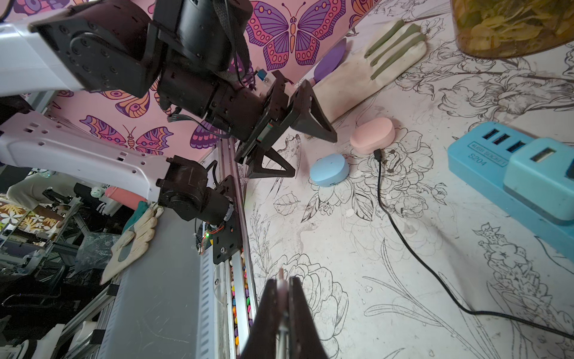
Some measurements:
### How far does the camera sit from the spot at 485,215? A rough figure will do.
19 cm

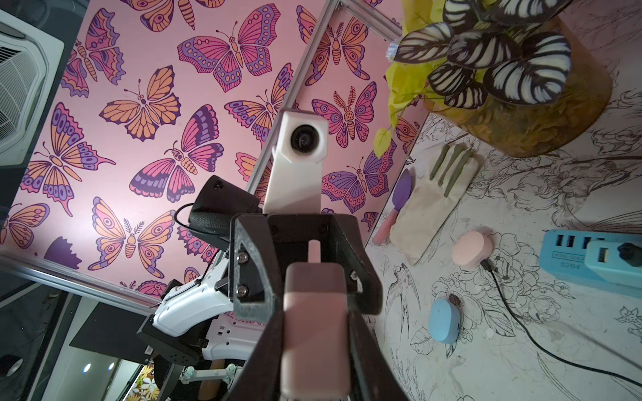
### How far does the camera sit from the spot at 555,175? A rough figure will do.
31 cm

